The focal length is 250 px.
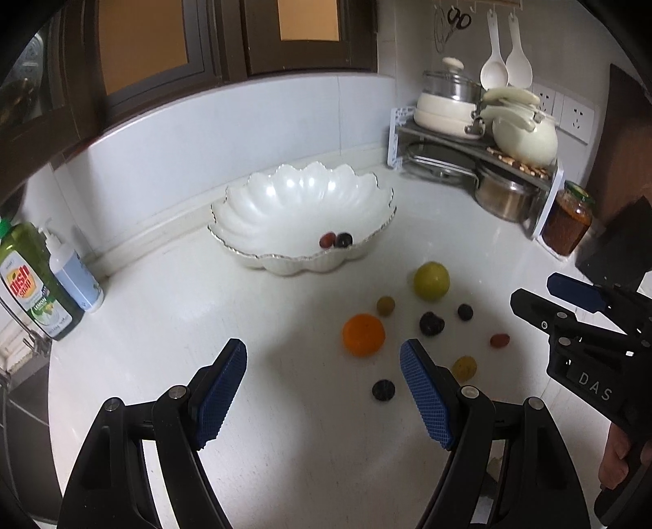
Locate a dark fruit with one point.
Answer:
[343,240]

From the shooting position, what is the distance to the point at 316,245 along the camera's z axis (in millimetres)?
379

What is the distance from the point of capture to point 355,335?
0.24 metres

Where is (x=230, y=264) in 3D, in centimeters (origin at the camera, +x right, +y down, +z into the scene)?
(-14.4, -1.8, 37.1)

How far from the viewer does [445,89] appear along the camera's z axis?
14.52 inches

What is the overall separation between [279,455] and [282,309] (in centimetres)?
17.4

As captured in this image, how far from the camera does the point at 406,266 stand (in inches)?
13.74

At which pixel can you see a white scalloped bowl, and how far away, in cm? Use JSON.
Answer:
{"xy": [285, 200], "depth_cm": 46.0}

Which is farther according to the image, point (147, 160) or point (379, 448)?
point (147, 160)

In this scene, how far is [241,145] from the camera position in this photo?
0.41 meters

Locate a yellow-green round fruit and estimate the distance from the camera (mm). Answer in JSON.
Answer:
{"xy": [431, 281], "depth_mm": 281}

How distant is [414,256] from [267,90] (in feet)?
1.31

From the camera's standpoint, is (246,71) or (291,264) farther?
(246,71)

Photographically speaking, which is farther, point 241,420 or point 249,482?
point 241,420

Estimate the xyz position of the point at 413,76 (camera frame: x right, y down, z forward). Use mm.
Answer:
(251, -551, 491)

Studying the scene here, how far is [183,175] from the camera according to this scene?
384 millimetres

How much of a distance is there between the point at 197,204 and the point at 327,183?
258 millimetres

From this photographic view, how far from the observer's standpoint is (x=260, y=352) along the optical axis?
26.6cm

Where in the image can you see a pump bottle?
(73, 273)

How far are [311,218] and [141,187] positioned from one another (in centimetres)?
32.5

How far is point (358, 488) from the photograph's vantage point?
0.16 m
